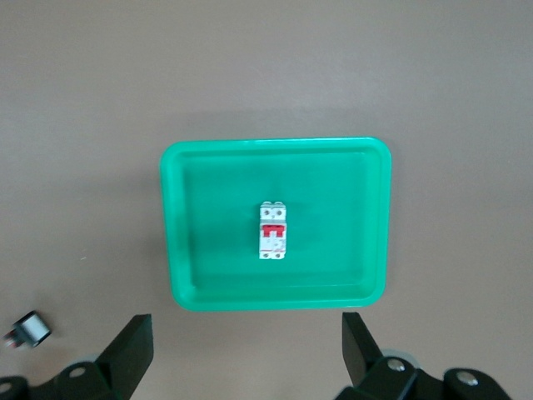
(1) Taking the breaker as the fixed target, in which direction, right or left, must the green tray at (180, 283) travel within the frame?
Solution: Right.
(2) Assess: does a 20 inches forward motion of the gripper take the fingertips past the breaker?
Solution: Yes.
